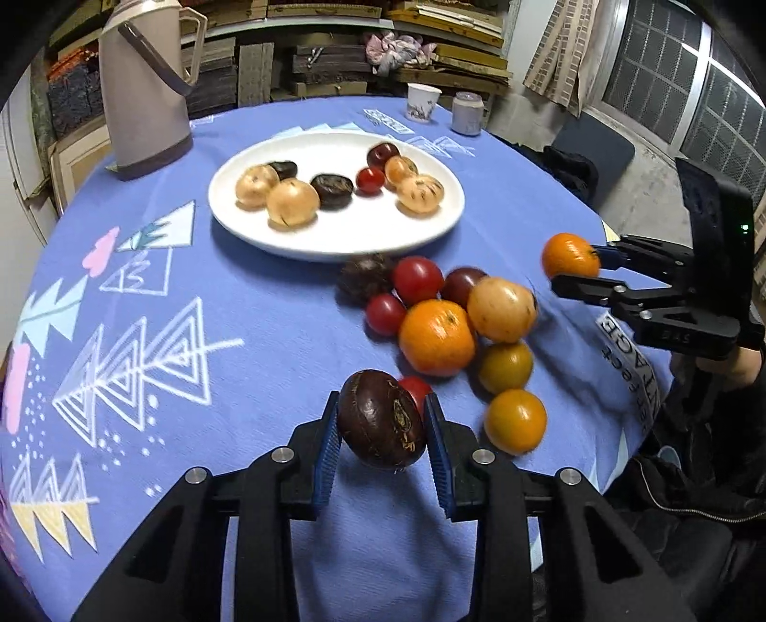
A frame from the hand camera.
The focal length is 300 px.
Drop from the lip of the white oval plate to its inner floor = 1.2 inches
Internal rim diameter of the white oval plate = 9.7 inches
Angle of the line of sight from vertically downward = 38°
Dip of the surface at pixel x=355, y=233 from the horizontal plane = 1°
